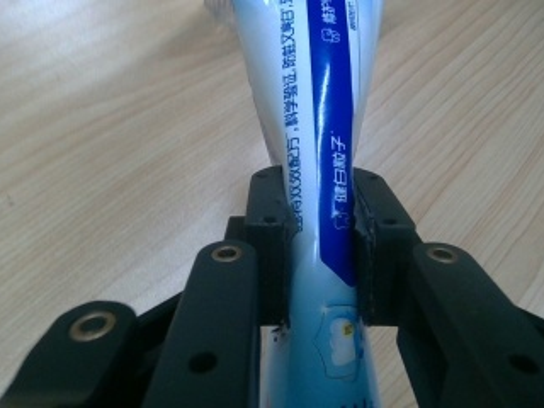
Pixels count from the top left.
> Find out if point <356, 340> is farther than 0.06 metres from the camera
yep
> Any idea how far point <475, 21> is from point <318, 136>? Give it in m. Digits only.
0.259
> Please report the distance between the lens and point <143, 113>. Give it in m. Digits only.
0.218
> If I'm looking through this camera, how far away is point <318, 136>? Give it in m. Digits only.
0.091
